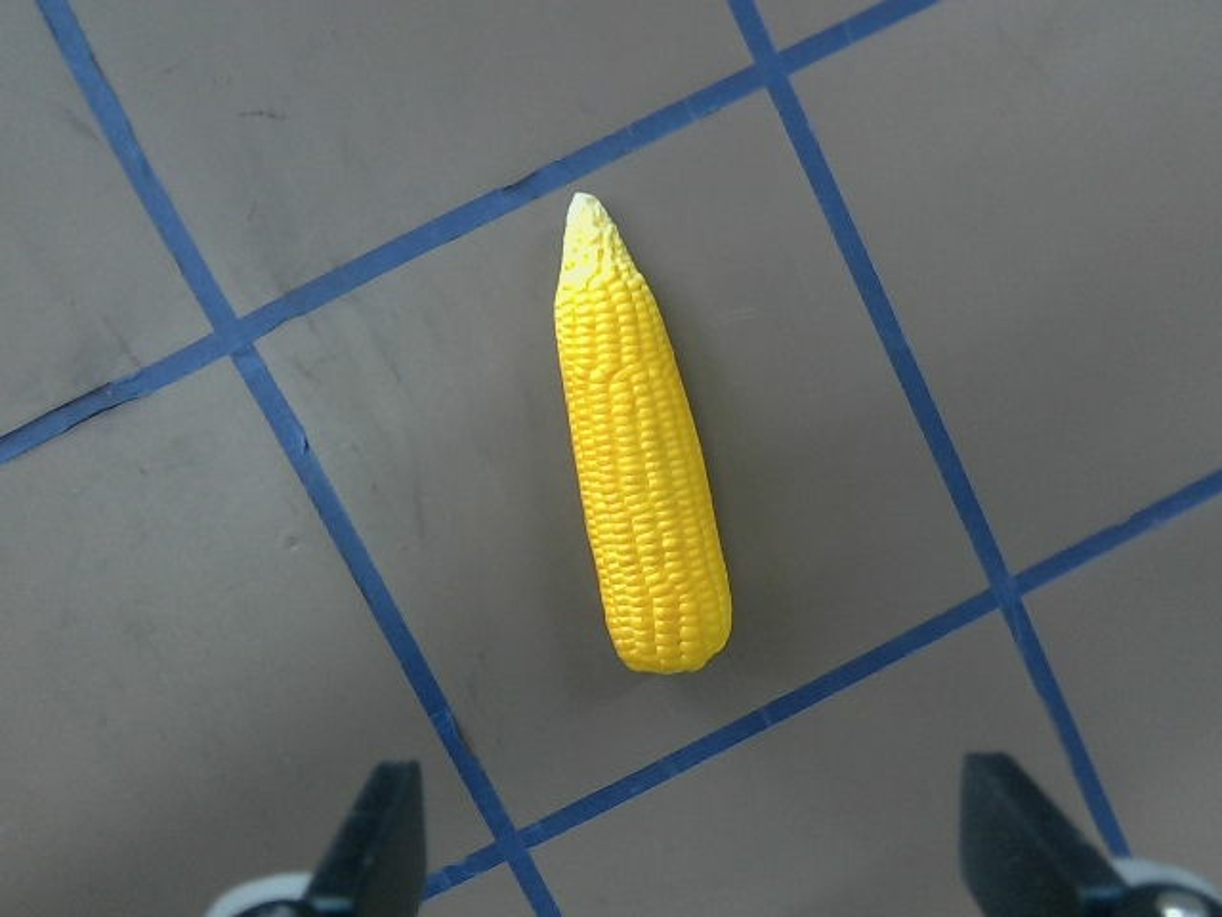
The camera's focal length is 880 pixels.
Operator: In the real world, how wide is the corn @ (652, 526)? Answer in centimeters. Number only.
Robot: 4.5
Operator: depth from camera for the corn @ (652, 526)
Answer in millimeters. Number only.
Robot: 319
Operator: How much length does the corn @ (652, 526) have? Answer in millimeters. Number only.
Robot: 181
